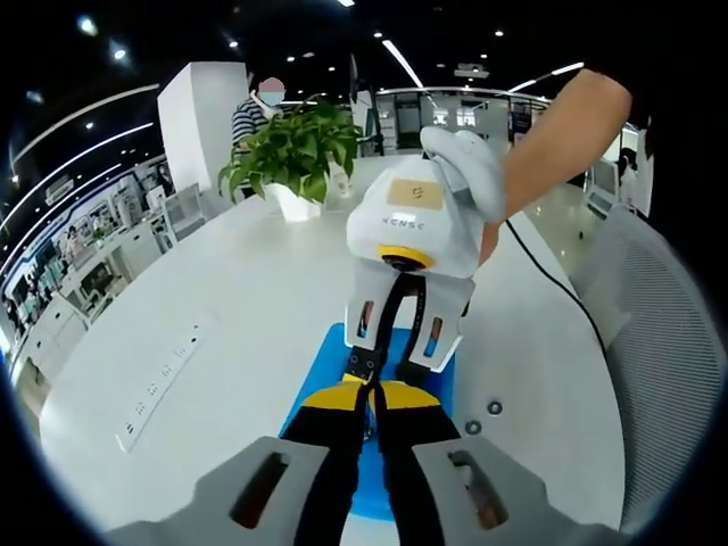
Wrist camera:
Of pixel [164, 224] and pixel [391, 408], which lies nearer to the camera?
pixel [391, 408]
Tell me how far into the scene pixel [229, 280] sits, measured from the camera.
43.8 centimeters
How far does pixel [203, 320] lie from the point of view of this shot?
34.2 centimeters
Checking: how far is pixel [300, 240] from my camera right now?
54.3 centimeters
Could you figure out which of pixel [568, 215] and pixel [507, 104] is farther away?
pixel [507, 104]
